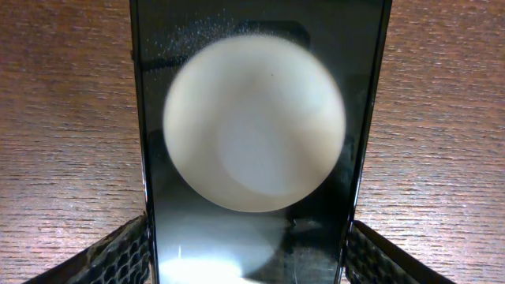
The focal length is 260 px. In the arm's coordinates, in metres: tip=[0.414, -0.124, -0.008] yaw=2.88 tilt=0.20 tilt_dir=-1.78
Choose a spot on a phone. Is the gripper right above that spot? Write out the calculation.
Phone: at (216, 244)
Where the gripper would land: (250, 233)
Offset right in the image ≈ -0.012 m
Offset up in the image ≈ -0.001 m
Image right, in the arm's axes = (cos(yaw), sin(yaw)) = (cos(2.88), sin(2.88)) = (-0.966, 0.259)
Image up, in the arm's axes = (-sin(yaw), cos(yaw)) = (-0.259, -0.966)
Move = offset right * image right + offset up * image up = -0.012 * (-0.966, 0.259) + (-0.001) * (-0.259, -0.966) = (0.012, -0.002) m
Goal = tip + move = (0.414, -0.124) + (0.012, -0.002) = (0.426, -0.126) m
Distance to move = sqrt(0.012^2 + (-0.002)^2) = 0.012 m
Lined up (within 0.02 m)? 0.012 < 0.02, so yes
